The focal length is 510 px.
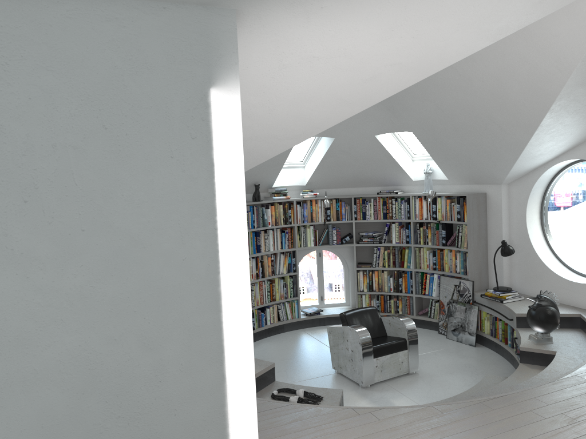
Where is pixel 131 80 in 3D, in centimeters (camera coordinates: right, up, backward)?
(-77, 59, -242)

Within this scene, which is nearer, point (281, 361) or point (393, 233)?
point (281, 361)

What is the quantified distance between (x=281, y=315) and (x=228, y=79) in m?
5.72

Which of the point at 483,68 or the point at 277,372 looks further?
the point at 277,372

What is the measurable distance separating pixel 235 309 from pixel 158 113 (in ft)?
3.53

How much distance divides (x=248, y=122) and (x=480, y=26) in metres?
1.70

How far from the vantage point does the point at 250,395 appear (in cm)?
272

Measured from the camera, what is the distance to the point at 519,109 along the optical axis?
4962 mm

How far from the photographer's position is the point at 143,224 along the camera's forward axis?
2465 mm

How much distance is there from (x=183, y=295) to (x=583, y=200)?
1396 inches

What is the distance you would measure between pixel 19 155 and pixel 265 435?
2.36 metres

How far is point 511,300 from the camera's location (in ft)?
21.1

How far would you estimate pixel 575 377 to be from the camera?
4.10 meters

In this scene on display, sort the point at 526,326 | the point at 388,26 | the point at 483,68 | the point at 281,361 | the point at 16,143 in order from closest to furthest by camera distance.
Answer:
the point at 16,143 < the point at 388,26 < the point at 483,68 < the point at 526,326 < the point at 281,361

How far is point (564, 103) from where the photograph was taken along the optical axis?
15.3 feet

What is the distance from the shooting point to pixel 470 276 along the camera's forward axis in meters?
7.02

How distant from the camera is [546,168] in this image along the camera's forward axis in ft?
20.8

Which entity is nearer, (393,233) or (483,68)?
(483,68)

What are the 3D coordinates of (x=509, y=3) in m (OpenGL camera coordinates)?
(1.30, 1.21, -3.05)

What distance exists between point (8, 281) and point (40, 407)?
599 mm

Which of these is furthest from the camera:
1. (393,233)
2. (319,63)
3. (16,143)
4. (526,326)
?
(393,233)

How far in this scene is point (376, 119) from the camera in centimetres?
669

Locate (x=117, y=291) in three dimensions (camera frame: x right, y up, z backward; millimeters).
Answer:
(-842, -417, -2428)
